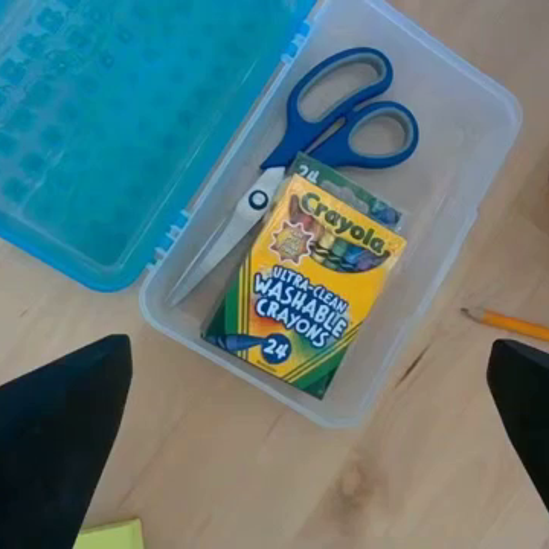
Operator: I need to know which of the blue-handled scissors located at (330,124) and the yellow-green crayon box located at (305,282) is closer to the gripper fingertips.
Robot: yellow-green crayon box
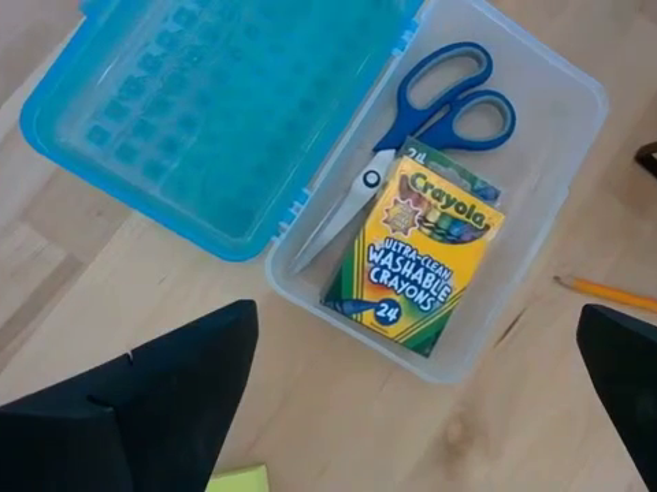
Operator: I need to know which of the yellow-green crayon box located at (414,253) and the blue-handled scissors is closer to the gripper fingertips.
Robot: yellow-green crayon box
